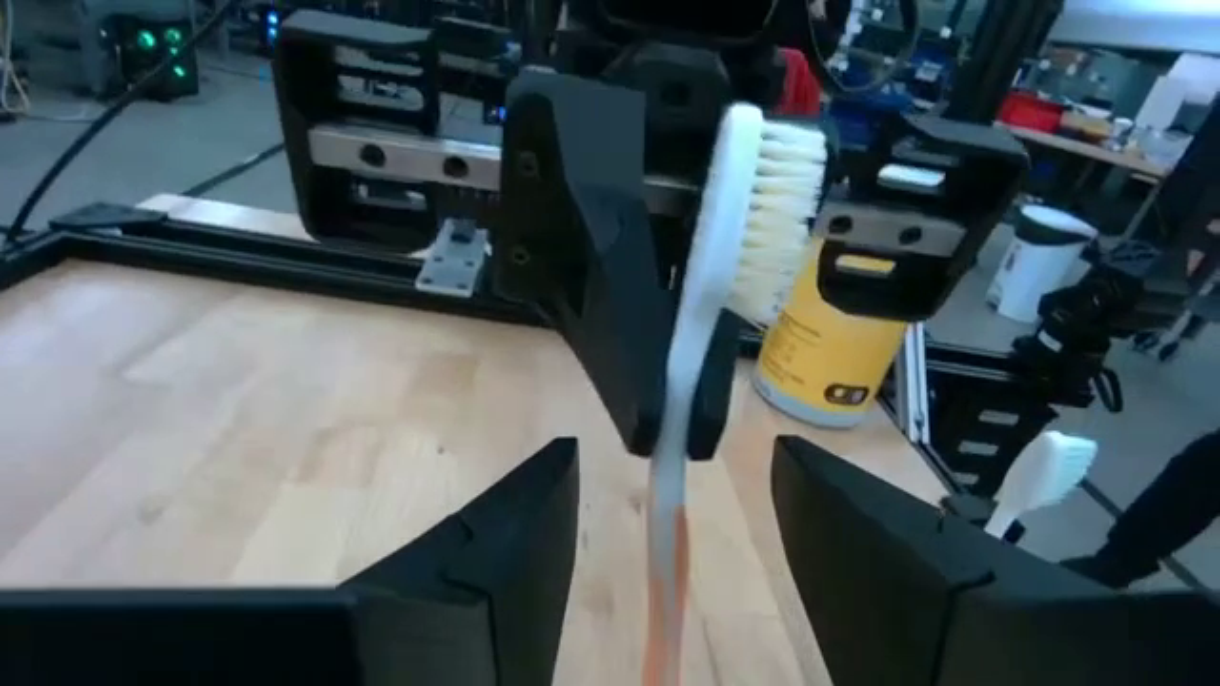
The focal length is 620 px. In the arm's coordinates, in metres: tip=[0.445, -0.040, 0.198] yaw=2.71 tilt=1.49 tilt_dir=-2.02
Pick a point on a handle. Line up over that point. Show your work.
Handle: pixel (666, 555)
Where the gripper would land: (671, 456)
Gap right in the picture ≈ 0.002 m
Gap up in the picture ≈ -0.007 m
Picture right, in the arm's axes = (cos(yaw), sin(yaw)) = (cos(2.71), sin(2.71)) = (-0.908, 0.418)
Picture up, in the arm's axes = (-sin(yaw), cos(yaw)) = (-0.418, -0.908)
Move = gap right * picture right + gap up * picture up = 0.002 * (-0.908, 0.418) + (-0.007) * (-0.418, -0.908) = (0.001, 0.007) m
New position = tip + move = (0.445, -0.040) + (0.001, 0.007) = (0.446, -0.033) m
Distance to move = sqrt(0.001^2 + 0.007^2) = 0.007 m
Already lined up (within 0.02 m)? 0.007 < 0.02, so yes
